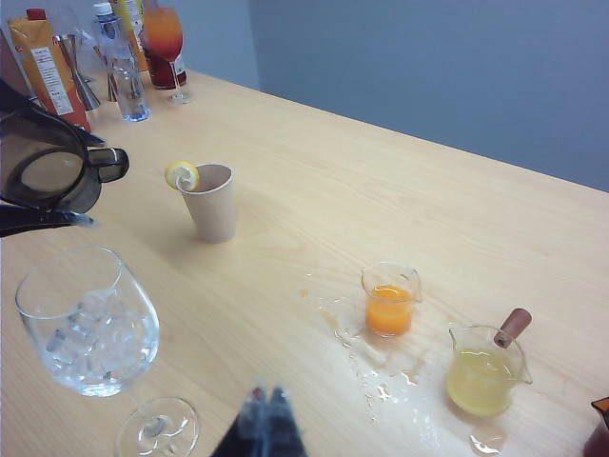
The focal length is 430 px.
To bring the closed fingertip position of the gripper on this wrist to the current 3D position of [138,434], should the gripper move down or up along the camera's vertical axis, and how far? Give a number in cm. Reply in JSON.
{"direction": "down", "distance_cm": 15.3}

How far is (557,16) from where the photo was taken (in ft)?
3.54

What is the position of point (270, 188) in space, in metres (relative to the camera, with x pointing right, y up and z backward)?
(-0.065, 0.065, -0.719)

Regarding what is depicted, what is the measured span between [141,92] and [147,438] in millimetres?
783

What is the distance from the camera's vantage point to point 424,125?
1467 mm

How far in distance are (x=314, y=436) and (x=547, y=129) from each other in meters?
1.17

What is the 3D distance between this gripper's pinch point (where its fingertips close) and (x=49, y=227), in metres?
0.24

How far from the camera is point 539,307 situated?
1.600 ft

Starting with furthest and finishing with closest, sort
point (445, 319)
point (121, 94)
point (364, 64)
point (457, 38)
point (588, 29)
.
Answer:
point (364, 64), point (457, 38), point (588, 29), point (121, 94), point (445, 319)

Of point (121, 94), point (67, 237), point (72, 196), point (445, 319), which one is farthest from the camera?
point (121, 94)

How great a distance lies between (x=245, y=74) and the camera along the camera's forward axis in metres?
1.85

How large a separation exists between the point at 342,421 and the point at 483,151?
119.1 centimetres

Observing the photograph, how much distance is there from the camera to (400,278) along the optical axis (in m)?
0.48

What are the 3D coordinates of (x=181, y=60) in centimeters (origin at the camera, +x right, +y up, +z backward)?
(-31.9, 41.3, -107.9)

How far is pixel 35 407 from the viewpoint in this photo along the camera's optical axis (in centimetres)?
42.7

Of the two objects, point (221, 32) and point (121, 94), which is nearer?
point (121, 94)

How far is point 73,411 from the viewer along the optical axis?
0.42m

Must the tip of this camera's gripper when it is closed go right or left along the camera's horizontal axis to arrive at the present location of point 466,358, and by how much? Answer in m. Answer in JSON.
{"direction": "right", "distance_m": 0.162}

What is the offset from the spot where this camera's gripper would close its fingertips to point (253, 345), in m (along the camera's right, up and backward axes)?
(-0.053, -0.091, -0.376)

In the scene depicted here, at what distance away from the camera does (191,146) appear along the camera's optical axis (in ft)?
2.81

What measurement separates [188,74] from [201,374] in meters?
0.98

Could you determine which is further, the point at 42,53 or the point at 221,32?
the point at 221,32

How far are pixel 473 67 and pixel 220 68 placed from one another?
0.98 m

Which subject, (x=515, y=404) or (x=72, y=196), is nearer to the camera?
(x=72, y=196)

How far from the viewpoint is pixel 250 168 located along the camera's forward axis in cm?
77.5

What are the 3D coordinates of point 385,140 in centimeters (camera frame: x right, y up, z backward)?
(14.5, 16.6, -82.7)

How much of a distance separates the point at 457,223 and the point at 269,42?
4.578ft
